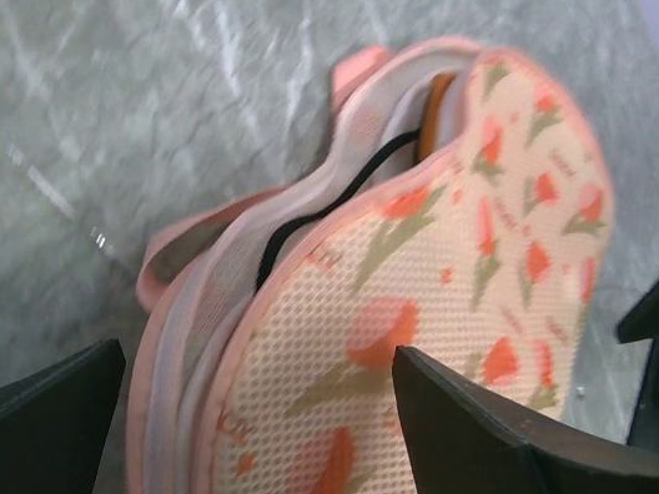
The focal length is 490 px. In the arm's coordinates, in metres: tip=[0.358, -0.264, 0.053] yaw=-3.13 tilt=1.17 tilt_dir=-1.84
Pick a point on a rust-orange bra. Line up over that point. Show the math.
Rust-orange bra: at (438, 102)
Where the gripper would land: (255, 354)
Gap right in the picture ≈ 0.077 m
Gap up in the picture ≈ 0.107 m
Picture right, in the arm's axes = (cos(yaw), sin(yaw)) = (cos(-3.13), sin(-3.13)) = (-1.000, -0.012)
Picture up, in the arm's axes = (-sin(yaw), cos(yaw)) = (0.012, -1.000)
Move = gap right · picture right + gap up · picture up = 0.077 · (-1.000, -0.012) + 0.107 · (0.012, -1.000) = (-0.076, -0.108) m
New position = tip + move = (0.358, -0.264) + (-0.076, -0.108) = (0.282, -0.372) m
Distance to move = √((-0.076)² + (-0.108)²) = 0.132 m
Lined up before the move (within 0.02 m)? 0.132 ≥ 0.02, so no
